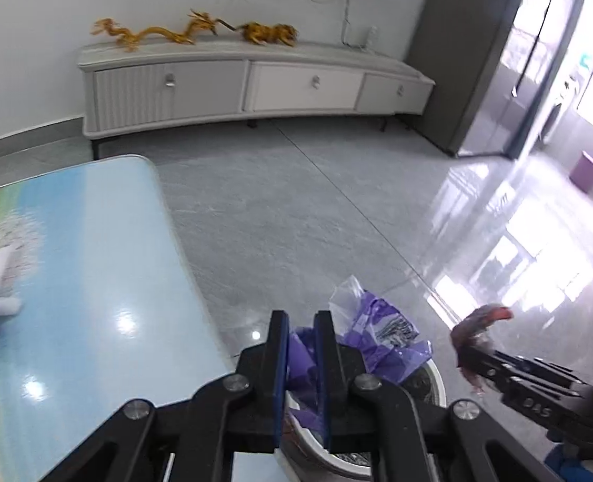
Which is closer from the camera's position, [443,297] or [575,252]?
[443,297]

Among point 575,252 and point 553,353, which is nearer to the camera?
point 553,353

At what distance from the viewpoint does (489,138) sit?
71.38 inches

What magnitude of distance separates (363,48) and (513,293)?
4.900 ft

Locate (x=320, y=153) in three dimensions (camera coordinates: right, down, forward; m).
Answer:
(0.108, -0.391, 1.412)

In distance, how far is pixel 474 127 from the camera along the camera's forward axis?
161.8cm

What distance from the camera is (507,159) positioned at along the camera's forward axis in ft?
7.087

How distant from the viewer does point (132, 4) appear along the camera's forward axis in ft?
2.915

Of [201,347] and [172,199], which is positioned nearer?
[201,347]

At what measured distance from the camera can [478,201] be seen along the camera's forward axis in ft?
4.844

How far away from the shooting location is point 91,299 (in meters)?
0.220

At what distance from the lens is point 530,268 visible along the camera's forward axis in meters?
1.178

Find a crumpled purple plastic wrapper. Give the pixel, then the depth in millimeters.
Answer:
(375, 333), 130 millimeters

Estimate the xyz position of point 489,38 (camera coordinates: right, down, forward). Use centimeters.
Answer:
(105.2, -110.1, 127.0)

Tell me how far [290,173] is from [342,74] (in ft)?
1.852

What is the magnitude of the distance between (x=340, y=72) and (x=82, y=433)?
151.8 cm

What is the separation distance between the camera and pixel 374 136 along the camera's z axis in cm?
170.6

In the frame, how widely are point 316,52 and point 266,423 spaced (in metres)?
1.511
